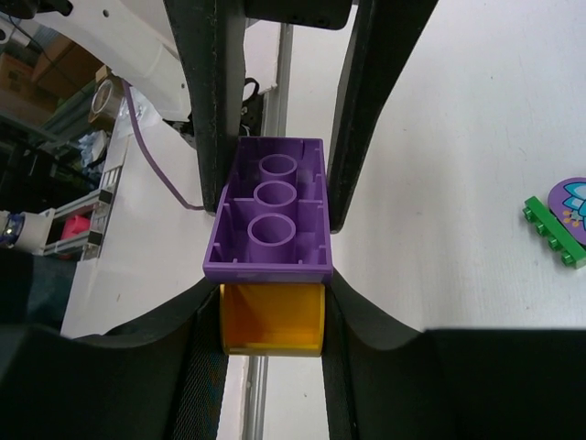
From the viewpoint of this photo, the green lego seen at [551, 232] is 30 cm away.
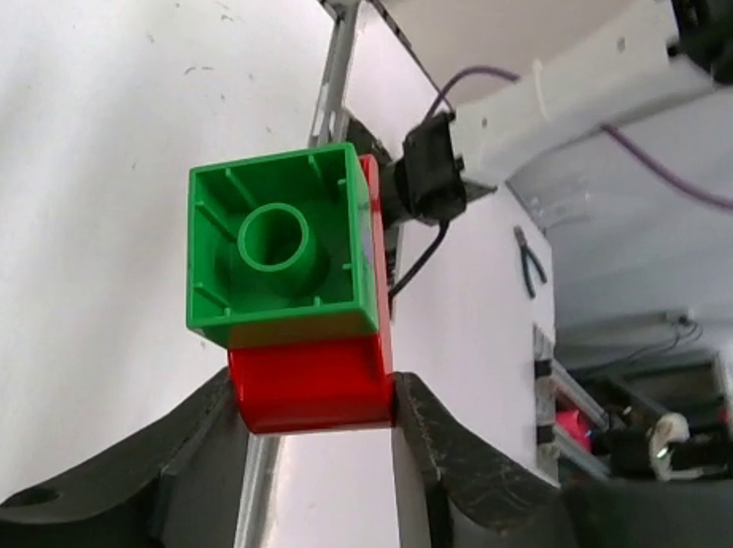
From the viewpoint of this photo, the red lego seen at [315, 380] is 12 cm away.
